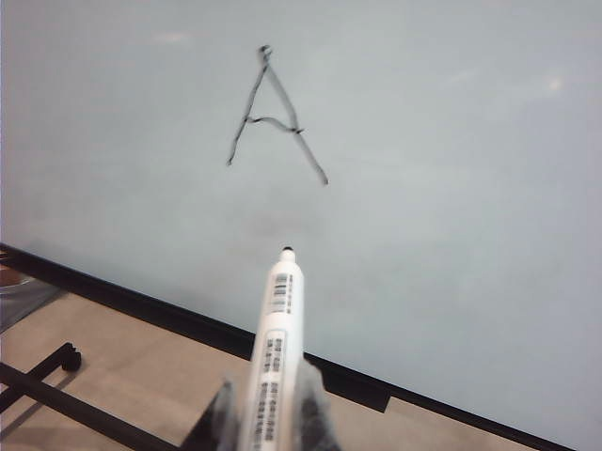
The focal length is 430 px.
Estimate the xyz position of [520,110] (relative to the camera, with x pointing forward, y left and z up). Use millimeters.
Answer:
(292, -145, 77)

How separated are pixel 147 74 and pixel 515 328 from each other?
0.405 metres

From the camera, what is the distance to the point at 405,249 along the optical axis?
37.4cm

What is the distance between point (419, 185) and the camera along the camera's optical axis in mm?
344

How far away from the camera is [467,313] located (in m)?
0.376

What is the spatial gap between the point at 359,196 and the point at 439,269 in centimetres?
9.3

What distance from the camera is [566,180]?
0.297 meters

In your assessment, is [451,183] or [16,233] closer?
[451,183]

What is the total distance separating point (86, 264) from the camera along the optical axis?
59.9 cm

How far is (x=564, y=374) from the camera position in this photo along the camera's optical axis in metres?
0.363

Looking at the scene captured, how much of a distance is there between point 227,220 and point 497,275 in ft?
0.861

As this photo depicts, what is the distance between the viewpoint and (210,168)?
1.406 ft

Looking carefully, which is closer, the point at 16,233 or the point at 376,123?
the point at 376,123

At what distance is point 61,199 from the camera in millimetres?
555

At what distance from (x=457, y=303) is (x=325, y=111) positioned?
0.202 meters

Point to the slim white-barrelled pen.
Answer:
[274, 348]

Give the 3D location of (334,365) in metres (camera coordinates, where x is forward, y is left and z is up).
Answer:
(0.473, -0.031, -0.156)

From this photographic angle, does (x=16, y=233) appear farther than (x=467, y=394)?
Yes
